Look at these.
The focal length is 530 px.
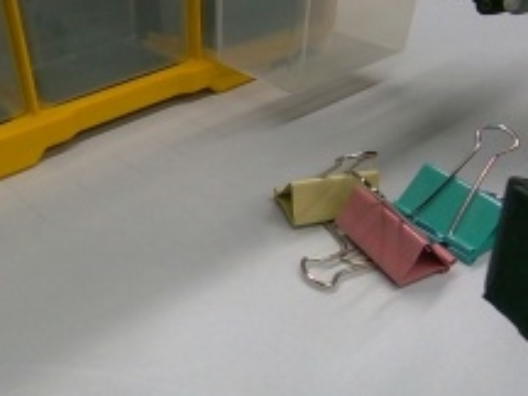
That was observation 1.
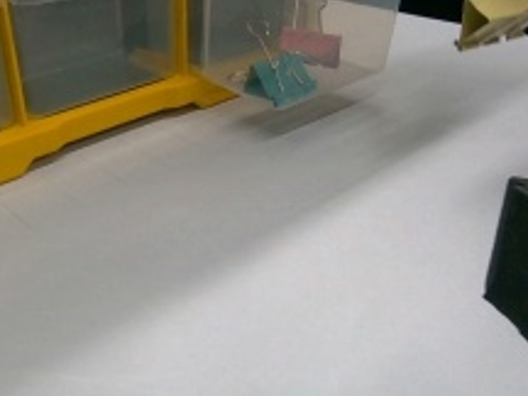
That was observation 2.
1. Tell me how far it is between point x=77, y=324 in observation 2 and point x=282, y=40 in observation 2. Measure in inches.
Roughly 7.5 in
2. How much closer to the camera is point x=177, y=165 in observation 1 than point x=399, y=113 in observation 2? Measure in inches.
3.9 in
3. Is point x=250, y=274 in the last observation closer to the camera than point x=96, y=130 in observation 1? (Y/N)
Y
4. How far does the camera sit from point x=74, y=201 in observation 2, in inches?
Roughly 10.5 in
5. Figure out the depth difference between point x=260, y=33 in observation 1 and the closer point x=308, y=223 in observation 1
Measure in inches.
Roughly 2.3 in
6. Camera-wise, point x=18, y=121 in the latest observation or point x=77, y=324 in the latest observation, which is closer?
Point x=77, y=324 in the latest observation
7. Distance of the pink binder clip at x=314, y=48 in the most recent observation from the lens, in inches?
Roughly 12.7 in
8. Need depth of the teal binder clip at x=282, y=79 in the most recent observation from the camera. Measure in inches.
Roughly 12.5 in
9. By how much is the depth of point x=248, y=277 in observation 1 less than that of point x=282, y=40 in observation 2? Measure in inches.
3.1 in
